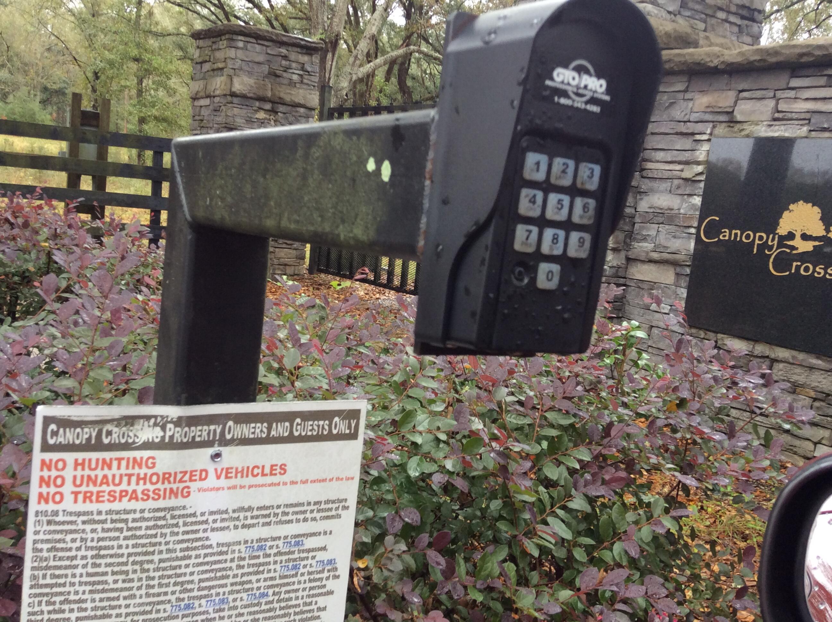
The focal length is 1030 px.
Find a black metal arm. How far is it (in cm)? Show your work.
Position in the image: (267, 206)
Endpoints: (155, 395), (429, 111)
Span in pixels = sqrt((429 - 155)^2 + (395 - 111)^2) = 395 px
Physical span ≈ 21.8 cm
Distance = focal length * physical span / span in pixels = 1030 * 21.8 / 395 = 56.8 cm
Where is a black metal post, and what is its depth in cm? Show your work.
Position in the image: (209, 312)
Endpoints: (174, 155), (209, 402)
Span in pixels = sqrt((209 - 174)^2 + (402 - 155)^2) = 249 px
Physical span ≈ 14.4 cm
Distance = focal length * physical span / span in pixels = 1030 * 14.4 / 249 = 59.6 cm
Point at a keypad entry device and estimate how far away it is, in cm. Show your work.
Position in the image: (554, 214)
Endpoints: (544, 289), (564, 142)
Span in pixels = sqrt((564 - 544)^2 + (289 - 142)^2) = 148 px
Physical span ≈ 7.4 cm
Distance = focal length * physical span / span in pixels = 1030 * 7.4 / 148 = 51.5 cm
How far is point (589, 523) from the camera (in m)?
0.72
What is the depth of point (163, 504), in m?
0.57
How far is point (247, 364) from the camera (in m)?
0.60
